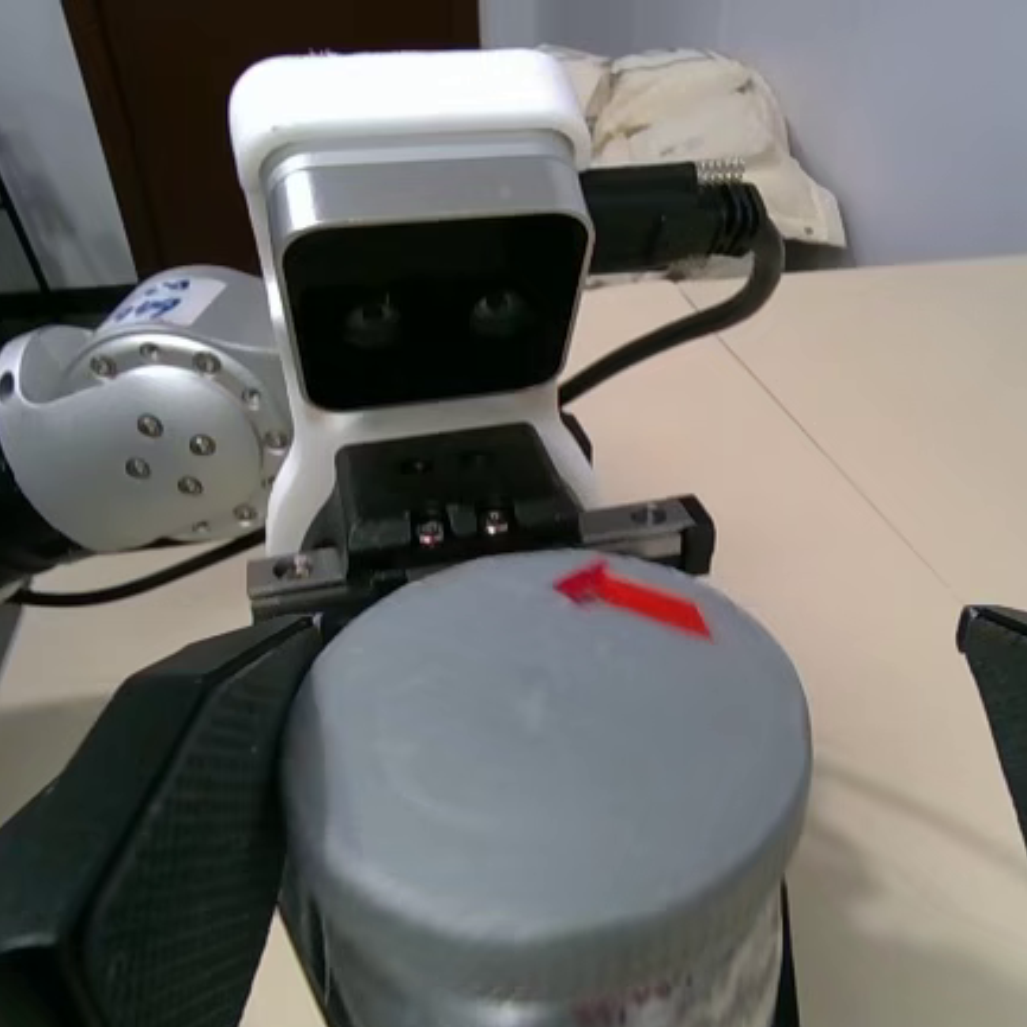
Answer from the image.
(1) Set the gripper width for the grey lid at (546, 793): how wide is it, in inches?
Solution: About 1.8 in.
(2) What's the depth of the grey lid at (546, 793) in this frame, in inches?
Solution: Close to 3.1 in.
